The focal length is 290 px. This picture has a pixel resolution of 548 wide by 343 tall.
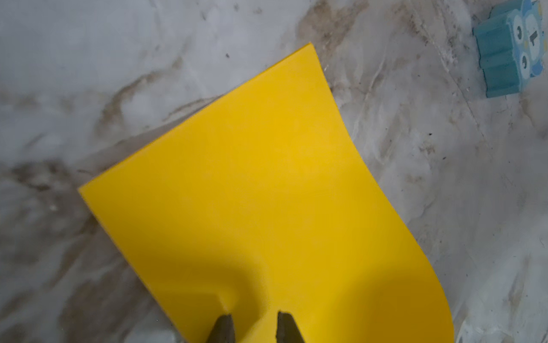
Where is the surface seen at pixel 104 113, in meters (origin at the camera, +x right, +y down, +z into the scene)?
(-0.047, -0.015, 0.076)

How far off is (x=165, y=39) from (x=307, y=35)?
0.192ft

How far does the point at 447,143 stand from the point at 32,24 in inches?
7.97

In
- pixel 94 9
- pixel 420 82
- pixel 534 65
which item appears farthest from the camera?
pixel 534 65

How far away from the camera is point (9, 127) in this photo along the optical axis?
64 millimetres

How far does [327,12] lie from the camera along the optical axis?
4.91 inches

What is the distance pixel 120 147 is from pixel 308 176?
6.9 cm

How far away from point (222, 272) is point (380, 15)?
13.4 centimetres

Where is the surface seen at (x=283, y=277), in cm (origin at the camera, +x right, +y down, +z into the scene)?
(0.3, 3.7, 10.9)

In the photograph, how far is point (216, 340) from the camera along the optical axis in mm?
80

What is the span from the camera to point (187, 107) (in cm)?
8.9

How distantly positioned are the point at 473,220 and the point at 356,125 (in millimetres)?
128

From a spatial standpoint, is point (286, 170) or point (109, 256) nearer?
point (109, 256)

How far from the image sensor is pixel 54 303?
2.73 inches

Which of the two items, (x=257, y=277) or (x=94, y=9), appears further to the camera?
(x=257, y=277)

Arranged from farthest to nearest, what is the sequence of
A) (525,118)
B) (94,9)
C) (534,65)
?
(525,118)
(534,65)
(94,9)

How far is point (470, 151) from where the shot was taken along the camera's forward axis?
0.201 meters

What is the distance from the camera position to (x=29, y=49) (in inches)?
2.61

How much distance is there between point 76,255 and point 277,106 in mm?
77

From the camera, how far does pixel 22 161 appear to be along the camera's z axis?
2.58 inches

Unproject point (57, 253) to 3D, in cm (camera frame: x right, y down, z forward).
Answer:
(-5.5, 1.9, 7.0)

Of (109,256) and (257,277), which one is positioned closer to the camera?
(109,256)

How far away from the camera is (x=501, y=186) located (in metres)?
0.231
